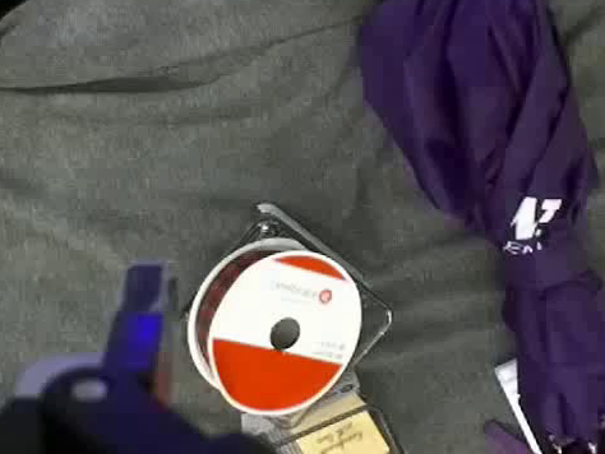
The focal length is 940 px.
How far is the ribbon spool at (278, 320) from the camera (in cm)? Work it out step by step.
True span ≈ 9.6 cm
Edges: (220, 390), (330, 259)
Apparent span = √((330 − 220)² + (390 − 259)²) = 171 px
Distance = focal length × true span / apparent span = 940 × 9.6 / 171 = 52.8 cm
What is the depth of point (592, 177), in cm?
57.2
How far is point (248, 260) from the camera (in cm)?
52.0
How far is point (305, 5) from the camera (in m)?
0.575
